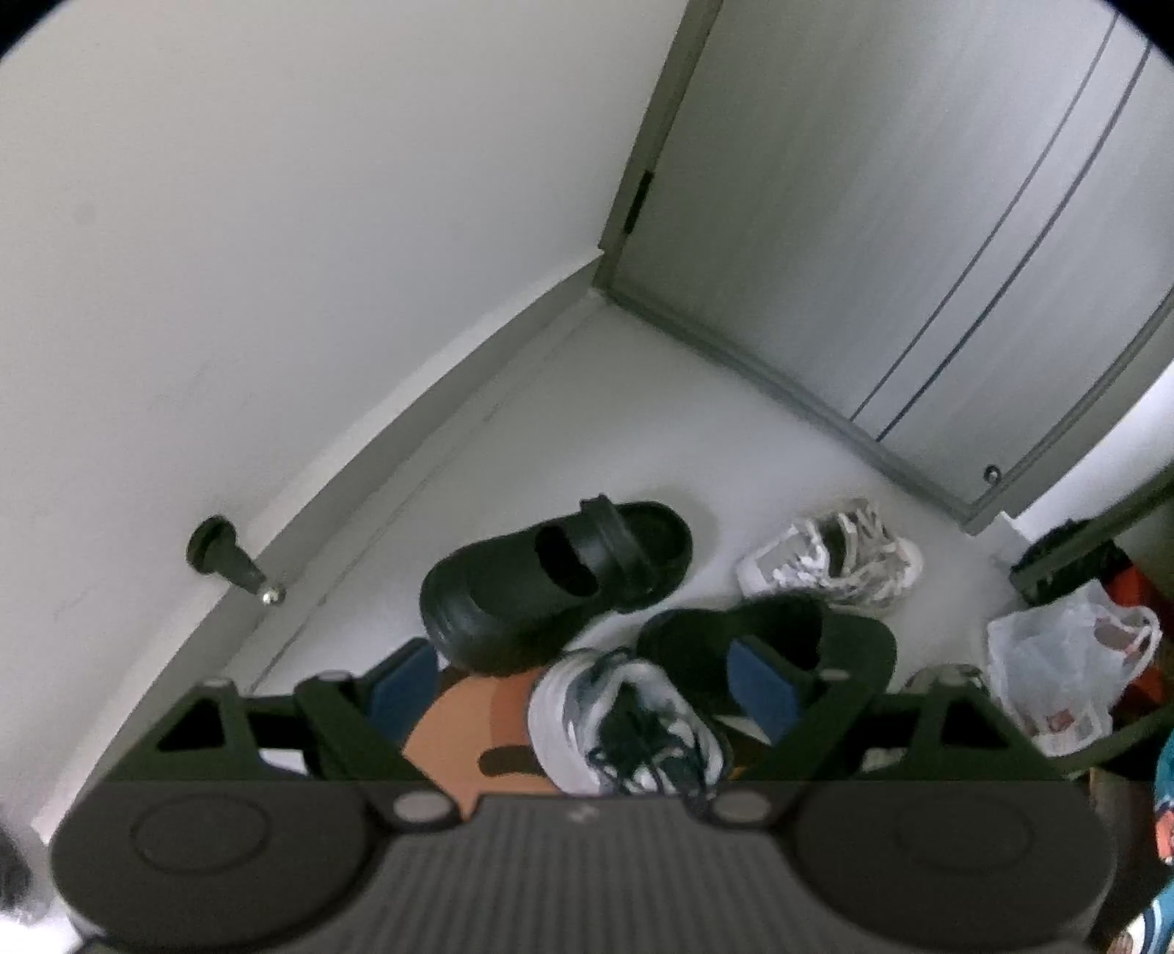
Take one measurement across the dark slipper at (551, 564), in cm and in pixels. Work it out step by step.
Physical size ≈ 8.5 cm
Endpoints: (536, 524), (578, 632)
Size in pixels = √((578 − 536)² + (632 − 524)²) = 116 px
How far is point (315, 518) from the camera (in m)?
0.386
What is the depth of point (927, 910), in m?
0.035
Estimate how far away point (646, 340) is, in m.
0.706
